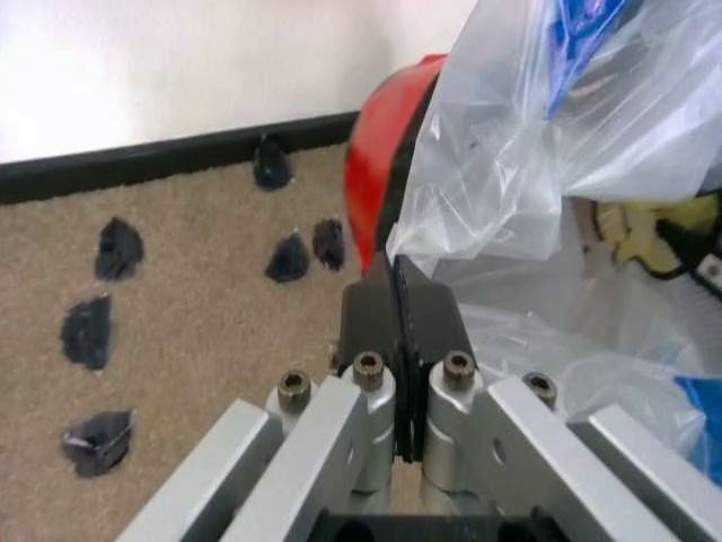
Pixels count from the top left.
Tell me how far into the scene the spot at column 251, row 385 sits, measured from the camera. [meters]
Looks like 0.448 m.
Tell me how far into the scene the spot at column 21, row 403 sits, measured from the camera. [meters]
Looks like 0.371 m.
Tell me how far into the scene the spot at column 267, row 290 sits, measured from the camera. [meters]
Looks like 0.486 m.
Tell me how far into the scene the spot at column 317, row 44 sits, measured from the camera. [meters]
Looks like 0.422 m.
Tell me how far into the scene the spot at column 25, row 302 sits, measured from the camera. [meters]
Looks like 0.395 m.
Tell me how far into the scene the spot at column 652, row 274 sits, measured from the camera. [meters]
Looks like 0.258 m.
